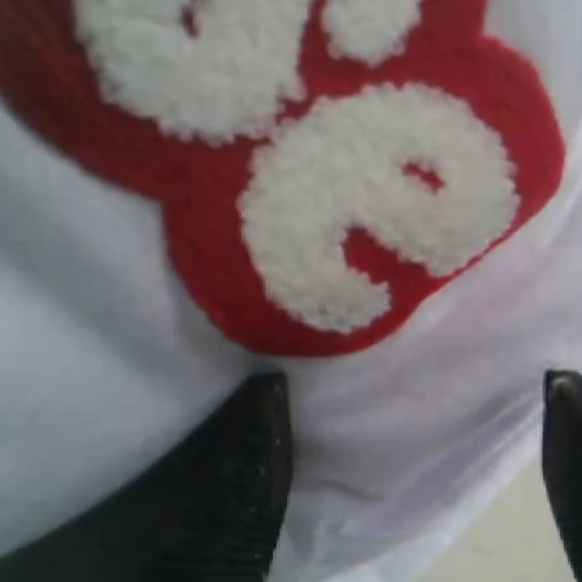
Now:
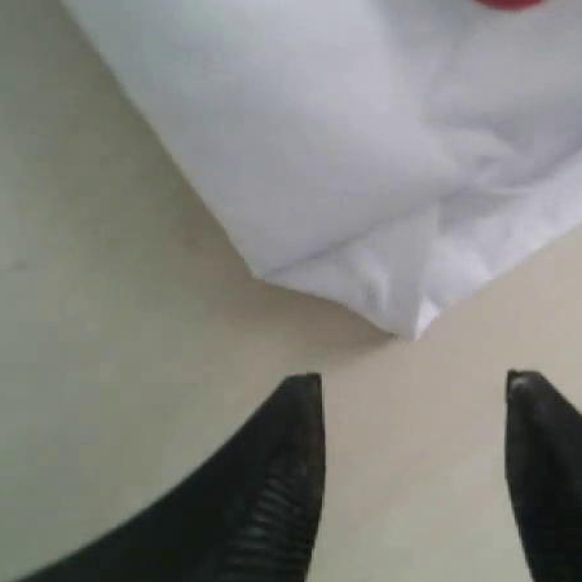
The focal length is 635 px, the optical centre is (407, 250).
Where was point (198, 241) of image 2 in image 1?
out of view
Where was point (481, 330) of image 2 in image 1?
out of view
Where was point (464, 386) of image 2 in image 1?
out of view
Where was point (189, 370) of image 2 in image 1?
out of view
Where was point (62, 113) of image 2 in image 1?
out of view
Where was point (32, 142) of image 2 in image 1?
out of view
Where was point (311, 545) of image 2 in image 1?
on the gripper
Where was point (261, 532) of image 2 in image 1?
on the gripper
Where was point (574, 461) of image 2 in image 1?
on the gripper
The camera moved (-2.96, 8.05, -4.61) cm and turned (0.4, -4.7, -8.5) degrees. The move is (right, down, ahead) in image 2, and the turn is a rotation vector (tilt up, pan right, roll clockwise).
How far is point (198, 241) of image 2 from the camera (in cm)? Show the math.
Match in image 1: out of view, so can't triangulate
Depth by eye: about 17.0 cm
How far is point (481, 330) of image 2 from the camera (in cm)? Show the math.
Match in image 1: out of view, so can't triangulate
Depth by eye: about 21.3 cm
